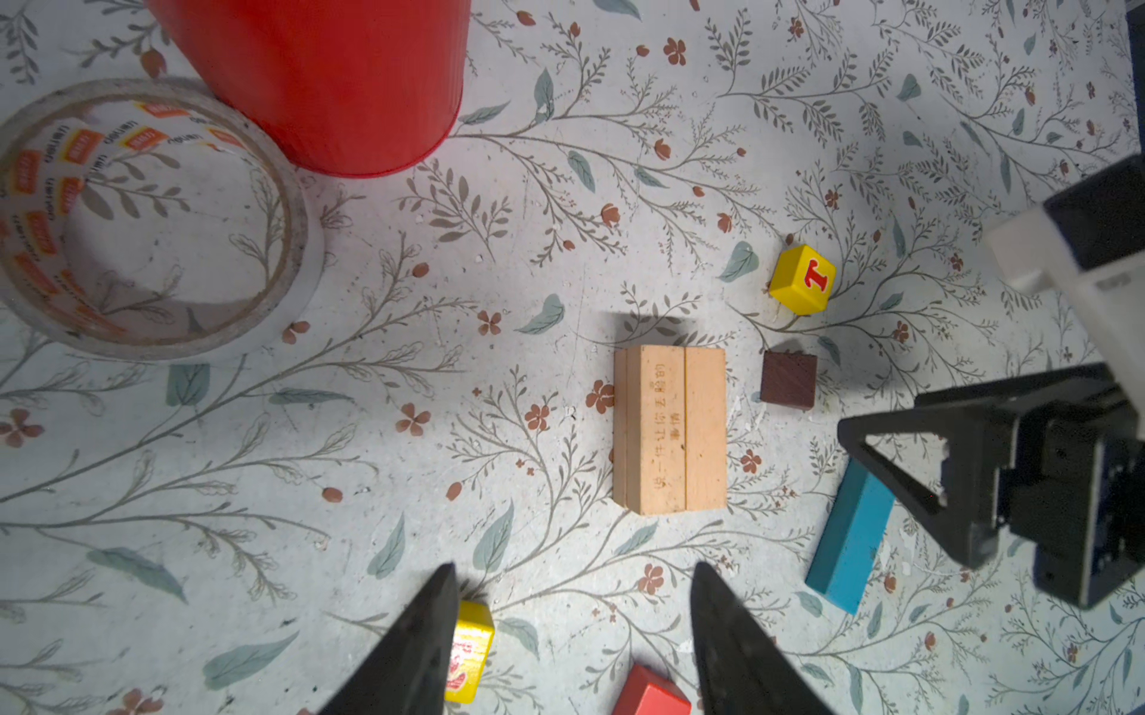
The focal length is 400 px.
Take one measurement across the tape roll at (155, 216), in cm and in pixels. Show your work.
True size ≈ 8.9 cm
Opposite edges: (160, 84), (160, 360)
Apparent size = 360 − 84 = 276 px
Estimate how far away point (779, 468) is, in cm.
25.2
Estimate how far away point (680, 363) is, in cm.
19.8
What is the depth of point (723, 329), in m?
0.243
